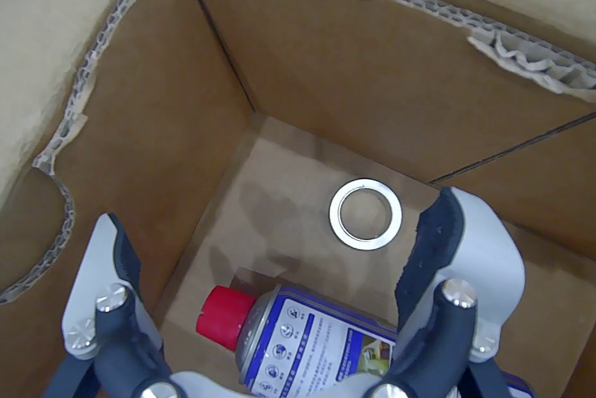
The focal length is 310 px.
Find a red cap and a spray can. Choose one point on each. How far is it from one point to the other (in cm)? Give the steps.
Red cap: pixel (224, 308), depth ≈ 18.2 cm
Spray can: pixel (298, 341), depth ≈ 15.9 cm
Gap in the image plane ≈ 4.4 cm
Depth gap = 18.2 - 15.9 = 2.3 cm
Straight-line distance = sqrt(gap in the image plane^2 + depth gap^2) = sqrt(4.4^2 + 2.3^2) = 5.0 cm
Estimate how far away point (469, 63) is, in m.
0.092
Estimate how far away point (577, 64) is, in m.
0.075
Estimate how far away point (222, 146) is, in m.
0.209
